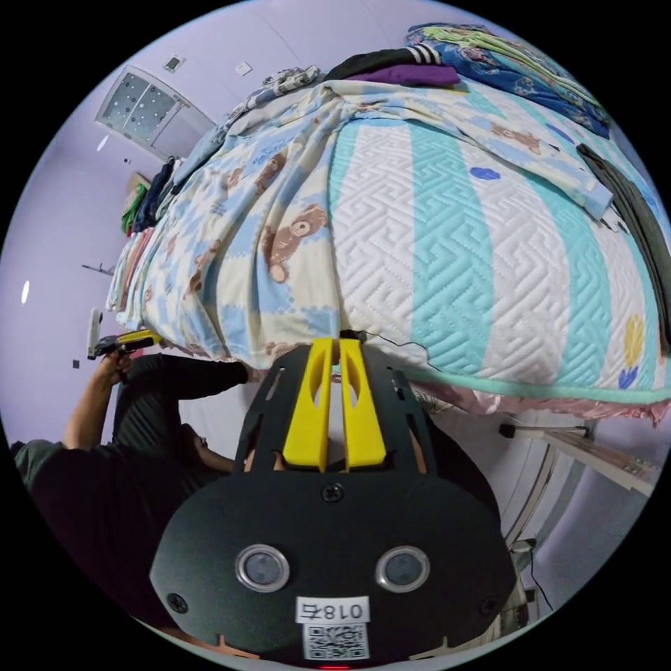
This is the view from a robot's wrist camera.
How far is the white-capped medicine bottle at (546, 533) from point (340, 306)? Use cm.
no white-capped medicine bottle in view

